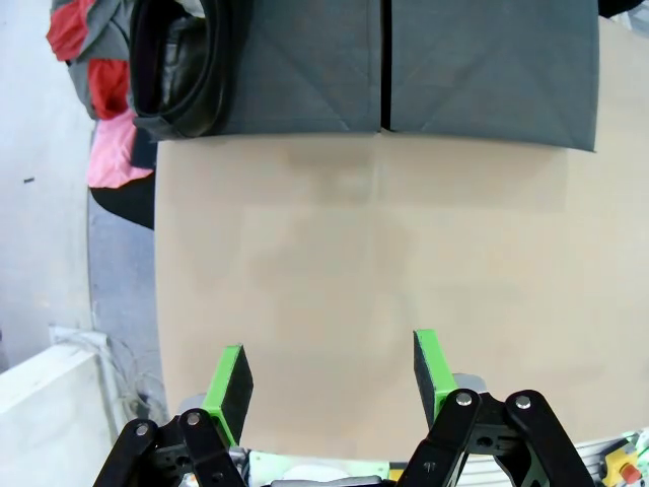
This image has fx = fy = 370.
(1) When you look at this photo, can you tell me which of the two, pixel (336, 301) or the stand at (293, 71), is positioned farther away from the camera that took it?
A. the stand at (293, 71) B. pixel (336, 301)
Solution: B. pixel (336, 301)
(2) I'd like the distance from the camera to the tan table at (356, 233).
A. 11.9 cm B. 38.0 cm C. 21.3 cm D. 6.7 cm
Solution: B. 38.0 cm
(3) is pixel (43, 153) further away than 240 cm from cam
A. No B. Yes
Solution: A. No
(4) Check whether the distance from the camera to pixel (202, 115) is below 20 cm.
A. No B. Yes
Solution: A. No
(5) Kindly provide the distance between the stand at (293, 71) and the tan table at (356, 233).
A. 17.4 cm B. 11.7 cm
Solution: A. 17.4 cm
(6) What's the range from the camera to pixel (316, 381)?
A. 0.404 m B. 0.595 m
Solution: A. 0.404 m
